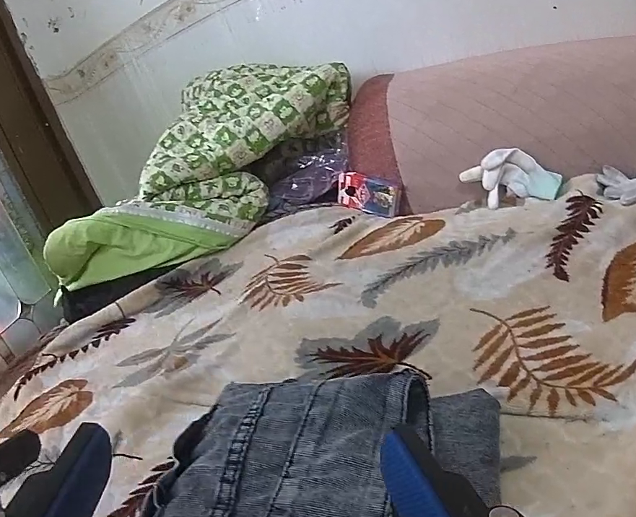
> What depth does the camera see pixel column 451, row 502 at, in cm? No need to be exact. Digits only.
8
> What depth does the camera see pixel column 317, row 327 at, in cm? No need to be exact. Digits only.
50
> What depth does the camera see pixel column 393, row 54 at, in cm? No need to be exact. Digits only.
92
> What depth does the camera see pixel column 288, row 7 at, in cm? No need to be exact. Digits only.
93
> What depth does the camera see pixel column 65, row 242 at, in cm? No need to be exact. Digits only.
71
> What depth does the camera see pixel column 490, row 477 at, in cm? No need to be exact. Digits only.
24
